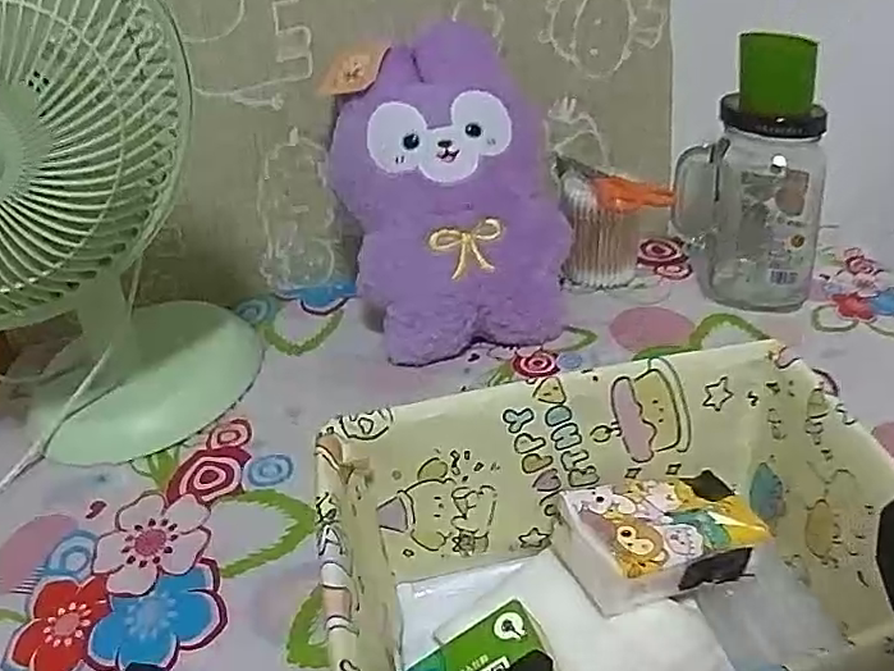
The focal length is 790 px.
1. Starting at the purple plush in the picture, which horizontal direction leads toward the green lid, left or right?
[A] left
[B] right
[B] right
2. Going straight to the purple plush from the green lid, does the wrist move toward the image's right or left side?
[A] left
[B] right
[A] left
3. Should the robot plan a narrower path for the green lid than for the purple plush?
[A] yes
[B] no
[A] yes
